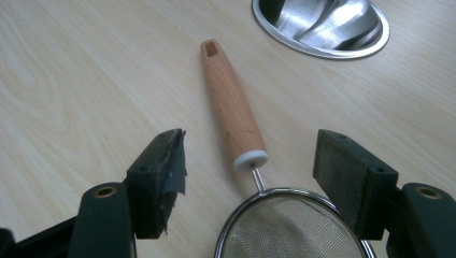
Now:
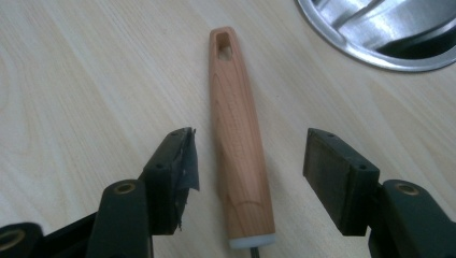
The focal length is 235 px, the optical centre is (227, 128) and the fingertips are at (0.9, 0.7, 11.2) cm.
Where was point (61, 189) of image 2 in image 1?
[96, 156]
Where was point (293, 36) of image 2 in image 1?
[260, 44]
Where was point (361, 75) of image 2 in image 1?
[315, 64]
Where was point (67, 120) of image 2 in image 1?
[98, 110]
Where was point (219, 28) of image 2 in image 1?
[206, 40]
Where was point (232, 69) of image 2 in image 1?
[220, 61]
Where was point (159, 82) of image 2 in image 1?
[166, 80]
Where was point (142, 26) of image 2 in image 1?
[150, 47]
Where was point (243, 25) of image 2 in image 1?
[223, 41]
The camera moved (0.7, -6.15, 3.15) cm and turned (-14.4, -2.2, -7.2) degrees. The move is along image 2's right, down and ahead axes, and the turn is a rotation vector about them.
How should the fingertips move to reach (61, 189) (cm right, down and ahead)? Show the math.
Same point in image 1: (96, 156)
Lens distortion: small
With the camera's turn undone = (96, 156) rotated by (14.4, 2.2, 7.2) degrees = (108, 81)
Disparity in y = 81 − 189 = -108 px
Pixels from centre = 81 − 128 = -47 px
Depth = (focal length × move down − pixels from centre × move ahead) ÷ disparity = (235 × (-6.15) − (-47) × 3.15) ÷ (-108) = (-1445.25 − (-148.05)) ÷ (-108) = -1297.2 ÷ (-108) = 12.0 cm
Right of the camera = (x − centre x) × depth ÷ focal length = (61 − 227) × 12.0 ÷ 235 = -8.5 cm
Down from the camera = (y − centre y) × depth ÷ focal length = (189 − 128) × 12.0 ÷ 235 = 3.1 cm
Offset = (right, down, depth) − fingertips = (-8.5, 3.1, 12.0) − (0.9, 0.7, 11.2) = (-9.4, 2.4, 0.8) cm
Between the fingers? no
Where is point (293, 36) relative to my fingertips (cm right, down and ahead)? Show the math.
Same point in image 1: (260, 44)
Lens distortion: small
With the camera's turn undone = (260, 44) rotated by (14.4, 2.2, 7.2) degrees = (290, -25)
Disparity in y = -25 − 36 = -61 px
Pixels from centre = -25 − 128 = -153 px
Depth = (focal length × move down − pixels from centre × move ahead) ÷ disparity = (235 × (-6.15) − (-153) × 3.15) ÷ (-61) = (-1445.25 − (-481.95)) ÷ (-61) = -963.3 ÷ (-61) = 15.8 cm
Right of the camera = (x − centre x) × depth ÷ focal length = (293 − 227) × 15.8 ÷ 235 = 4.4 cm
Down from the camera = (y − centre y) × depth ÷ focal length = (36 − 128) × 15.8 ÷ 235 = -6.2 cm
Offset = (right, down, depth) − fingertips = (4.4, -6.2, 15.8) − (0.9, 0.7, 11.2) = (3.5, -6.9, 4.6) cm
Between the fingers? no
